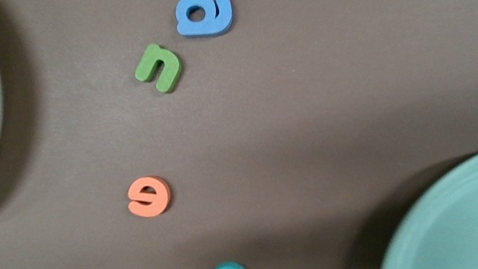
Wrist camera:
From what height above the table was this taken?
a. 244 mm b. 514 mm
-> a. 244 mm
